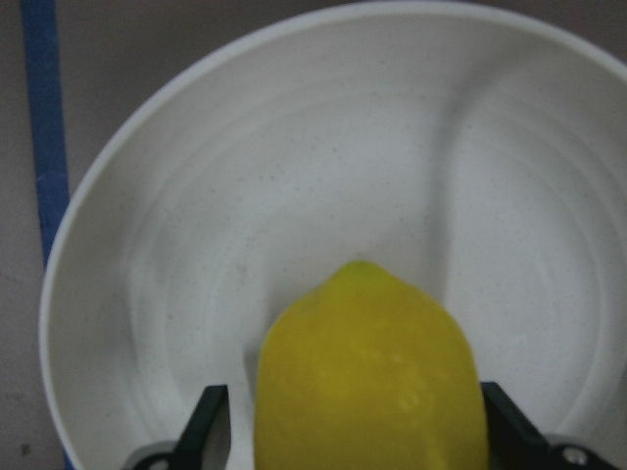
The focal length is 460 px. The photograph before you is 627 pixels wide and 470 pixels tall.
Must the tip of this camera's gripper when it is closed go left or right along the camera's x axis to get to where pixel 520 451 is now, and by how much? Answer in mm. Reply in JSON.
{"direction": "right", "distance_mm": 39}

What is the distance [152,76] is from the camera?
0.433 ft

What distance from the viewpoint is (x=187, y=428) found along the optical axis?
12.1cm

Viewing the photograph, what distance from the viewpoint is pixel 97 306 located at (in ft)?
0.444

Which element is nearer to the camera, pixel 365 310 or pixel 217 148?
pixel 365 310

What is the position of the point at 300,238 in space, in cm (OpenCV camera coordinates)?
(-0.5, 0.1, 14.1)

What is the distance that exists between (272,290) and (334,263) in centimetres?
2.2

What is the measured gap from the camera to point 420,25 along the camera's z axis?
107mm

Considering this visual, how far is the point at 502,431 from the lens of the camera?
4.92 inches

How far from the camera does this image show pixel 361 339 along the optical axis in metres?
0.104

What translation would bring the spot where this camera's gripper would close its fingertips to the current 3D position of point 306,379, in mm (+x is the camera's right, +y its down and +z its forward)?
(-14, -24, -55)

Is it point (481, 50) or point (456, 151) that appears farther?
point (456, 151)

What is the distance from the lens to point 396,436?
98 mm

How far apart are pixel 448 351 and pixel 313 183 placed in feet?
0.200

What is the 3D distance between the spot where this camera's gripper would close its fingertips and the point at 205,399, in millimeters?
51

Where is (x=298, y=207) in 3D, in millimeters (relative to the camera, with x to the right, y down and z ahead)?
(-5, -9, 139)

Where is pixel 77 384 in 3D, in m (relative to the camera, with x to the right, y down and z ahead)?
(-0.071, 0.045, 0.136)

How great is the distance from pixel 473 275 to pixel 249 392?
3.32 inches

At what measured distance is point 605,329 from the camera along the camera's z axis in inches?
5.78

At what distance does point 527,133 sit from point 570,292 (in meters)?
0.054

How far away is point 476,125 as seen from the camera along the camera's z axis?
0.129 metres

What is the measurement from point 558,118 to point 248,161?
0.086m

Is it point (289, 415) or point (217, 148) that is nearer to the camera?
point (289, 415)

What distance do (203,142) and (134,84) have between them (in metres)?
0.029
